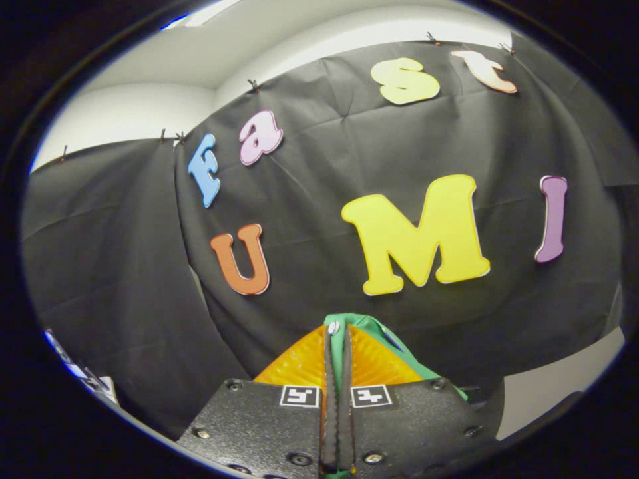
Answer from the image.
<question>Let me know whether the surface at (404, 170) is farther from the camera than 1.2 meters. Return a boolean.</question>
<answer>False</answer>
